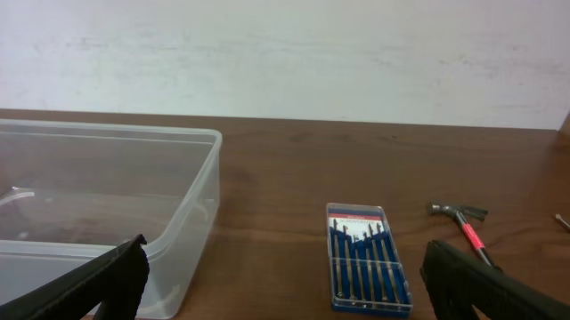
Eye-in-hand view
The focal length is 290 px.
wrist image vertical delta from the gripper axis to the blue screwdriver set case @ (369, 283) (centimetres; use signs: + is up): -14.6
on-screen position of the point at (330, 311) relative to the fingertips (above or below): below
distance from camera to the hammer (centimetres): 35.9
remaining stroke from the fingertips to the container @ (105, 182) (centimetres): 25.1
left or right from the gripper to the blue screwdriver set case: right
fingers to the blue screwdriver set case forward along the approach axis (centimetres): 12.4
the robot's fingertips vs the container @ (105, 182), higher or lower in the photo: lower
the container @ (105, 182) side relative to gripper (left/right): left
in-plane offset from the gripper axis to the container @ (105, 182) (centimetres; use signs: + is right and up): [-23.0, -11.1]
